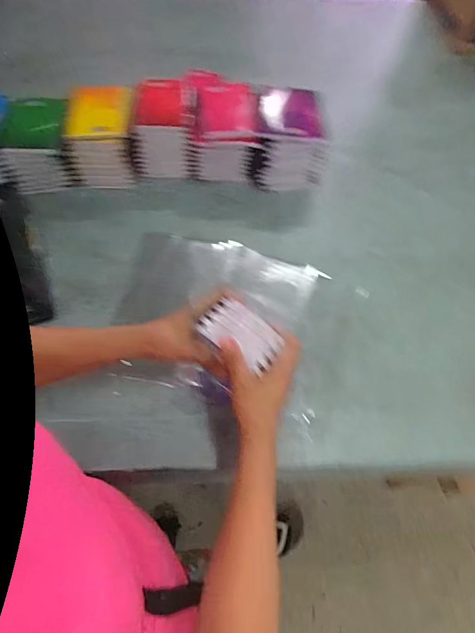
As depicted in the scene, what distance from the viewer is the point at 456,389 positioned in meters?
0.562

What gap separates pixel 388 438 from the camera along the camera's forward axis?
1.724ft

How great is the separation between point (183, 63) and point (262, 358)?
1087 mm

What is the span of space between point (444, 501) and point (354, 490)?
0.863 feet

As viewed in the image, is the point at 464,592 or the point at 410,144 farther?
the point at 464,592

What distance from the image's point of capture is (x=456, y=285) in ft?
2.250

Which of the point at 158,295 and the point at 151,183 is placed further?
the point at 151,183

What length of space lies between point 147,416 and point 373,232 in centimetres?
47.9

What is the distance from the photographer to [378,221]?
72.5cm

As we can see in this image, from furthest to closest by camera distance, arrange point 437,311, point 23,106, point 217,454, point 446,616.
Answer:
point 446,616
point 23,106
point 437,311
point 217,454

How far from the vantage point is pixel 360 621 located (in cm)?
116.9

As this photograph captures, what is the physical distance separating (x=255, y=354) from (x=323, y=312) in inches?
9.00

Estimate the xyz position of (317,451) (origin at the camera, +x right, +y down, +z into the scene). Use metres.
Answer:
(0.103, 0.174, 0.533)

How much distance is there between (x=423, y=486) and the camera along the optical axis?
126.8 centimetres

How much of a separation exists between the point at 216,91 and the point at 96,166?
0.262m

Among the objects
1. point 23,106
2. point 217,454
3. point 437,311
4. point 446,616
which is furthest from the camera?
point 446,616

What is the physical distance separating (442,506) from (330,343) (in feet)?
3.046

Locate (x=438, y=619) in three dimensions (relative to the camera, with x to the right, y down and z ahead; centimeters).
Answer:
(54.9, 82.4, 112.6)

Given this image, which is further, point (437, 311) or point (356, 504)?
point (356, 504)

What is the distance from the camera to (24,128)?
738mm

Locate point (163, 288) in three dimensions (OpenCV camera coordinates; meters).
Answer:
(-0.122, -0.046, 0.683)

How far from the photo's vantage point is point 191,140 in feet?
2.373

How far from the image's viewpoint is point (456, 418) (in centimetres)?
52.8
